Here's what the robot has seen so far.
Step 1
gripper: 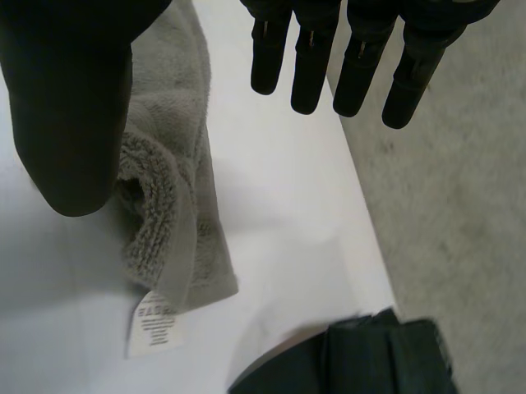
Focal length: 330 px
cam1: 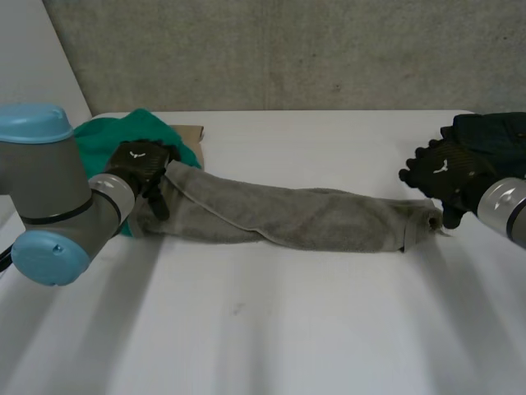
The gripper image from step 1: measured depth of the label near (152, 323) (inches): 9
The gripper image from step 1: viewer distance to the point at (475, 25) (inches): 20
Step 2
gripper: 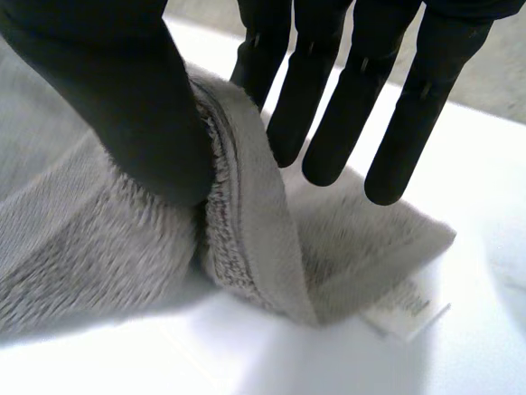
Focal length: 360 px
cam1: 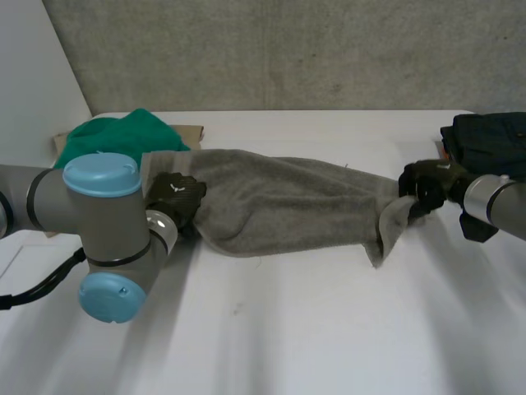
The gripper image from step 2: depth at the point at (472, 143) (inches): 15
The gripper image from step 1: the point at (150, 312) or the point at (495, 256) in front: point at (150, 312)
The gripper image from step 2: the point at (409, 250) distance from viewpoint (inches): 8
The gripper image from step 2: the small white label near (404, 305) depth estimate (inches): 7
